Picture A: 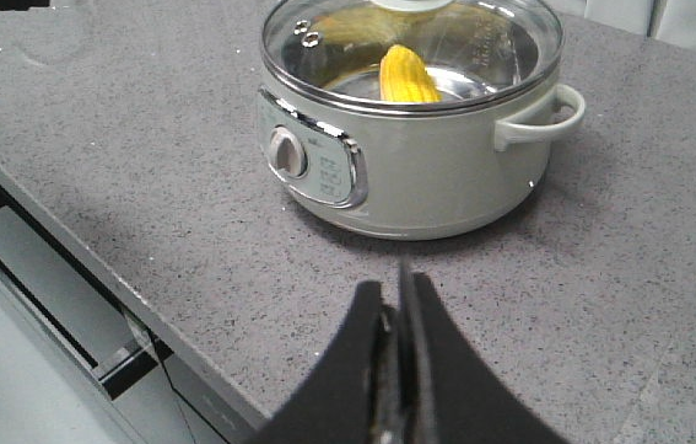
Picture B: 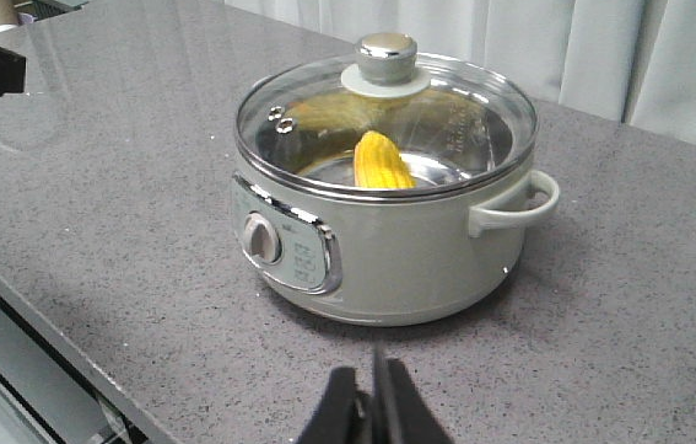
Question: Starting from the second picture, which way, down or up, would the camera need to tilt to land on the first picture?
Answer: down

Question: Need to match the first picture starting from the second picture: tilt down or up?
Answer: down

